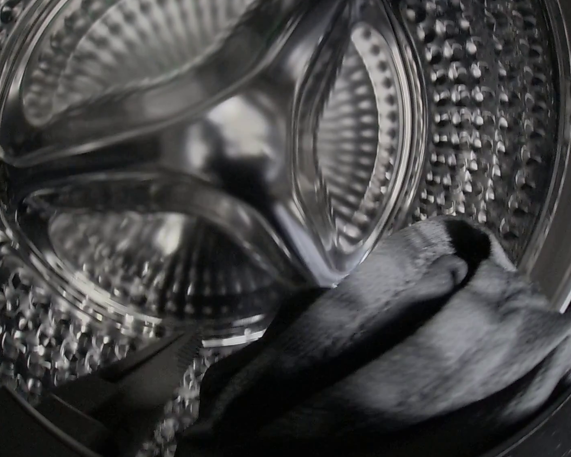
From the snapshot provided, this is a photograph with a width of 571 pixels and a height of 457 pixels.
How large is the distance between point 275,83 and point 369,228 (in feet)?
0.77

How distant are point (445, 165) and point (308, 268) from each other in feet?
0.76

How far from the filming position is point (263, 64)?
5.33 inches

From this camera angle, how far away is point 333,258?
280mm

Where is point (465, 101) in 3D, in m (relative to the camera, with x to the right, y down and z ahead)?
(0.214, -0.150, 0.174)

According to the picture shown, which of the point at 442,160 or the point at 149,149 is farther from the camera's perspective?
the point at 442,160

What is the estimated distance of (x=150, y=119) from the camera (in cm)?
13.1

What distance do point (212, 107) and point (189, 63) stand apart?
0.04 meters

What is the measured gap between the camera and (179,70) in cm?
12.2

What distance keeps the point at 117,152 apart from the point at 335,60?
0.20m

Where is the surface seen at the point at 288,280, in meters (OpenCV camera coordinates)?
(0.004, 0.065, 0.260)

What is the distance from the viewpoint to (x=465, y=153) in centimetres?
20.2

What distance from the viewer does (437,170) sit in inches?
9.63

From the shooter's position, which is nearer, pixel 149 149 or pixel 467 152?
pixel 149 149

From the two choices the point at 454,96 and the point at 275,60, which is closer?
the point at 275,60

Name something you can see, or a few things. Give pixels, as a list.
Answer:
- drum (225, 114)

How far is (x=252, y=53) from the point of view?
0.13 meters

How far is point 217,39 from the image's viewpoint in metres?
0.12
